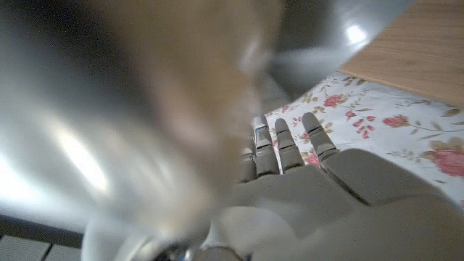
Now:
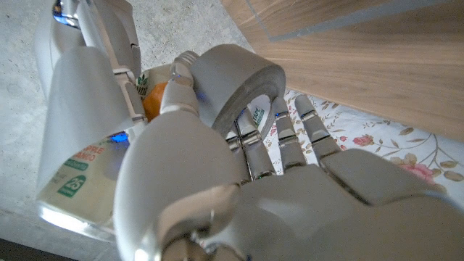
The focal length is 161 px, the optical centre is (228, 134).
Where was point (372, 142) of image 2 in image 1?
[406, 123]
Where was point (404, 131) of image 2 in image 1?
[448, 112]
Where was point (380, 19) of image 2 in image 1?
out of view
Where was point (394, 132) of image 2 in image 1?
[435, 113]
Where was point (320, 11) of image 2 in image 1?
out of view
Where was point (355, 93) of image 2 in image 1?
[396, 67]
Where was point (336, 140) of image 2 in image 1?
[361, 120]
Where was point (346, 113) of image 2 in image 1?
[374, 91]
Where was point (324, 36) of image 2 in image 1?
out of view
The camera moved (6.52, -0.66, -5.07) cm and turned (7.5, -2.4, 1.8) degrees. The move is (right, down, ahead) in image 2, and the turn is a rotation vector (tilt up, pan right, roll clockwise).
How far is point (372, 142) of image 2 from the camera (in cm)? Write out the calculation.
Match in image 1: (406, 123)
Lens distortion: small
Corrected for the turn = (406, 123) rotated by (-7.5, 2.4, -1.8) degrees = (421, 138)
Disparity in x = 421 − 372 = 49 px
Pixels from centre = 421 − 228 = 193 px
Depth = (focal length × move right − pixels from centre × move ahead) ÷ disparity = (161 × 6.52 − 193 × (-5.07)) ÷ 49 = (1049.72 − (-978.51)) ÷ 49 = 2028.23 ÷ 49 = 41.4 cm
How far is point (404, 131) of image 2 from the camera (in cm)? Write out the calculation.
Match in image 1: (448, 112)
Lens distortion: small
Corrected for the turn = (448, 112) rotated by (-7.5, 2.4, -1.8) degrees = (465, 125)
Disparity in x = 465 − 404 = 61 px
Pixels from centre = 465 − 228 = 237 px
Depth = (focal length × move right − pixels from centre × move ahead) ÷ disparity = (161 × 6.52 − 237 × (-5.07)) ÷ 61 = (1049.72 − (-1201.59)) ÷ 61 = 2251.31 ÷ 61 = 36.9 cm
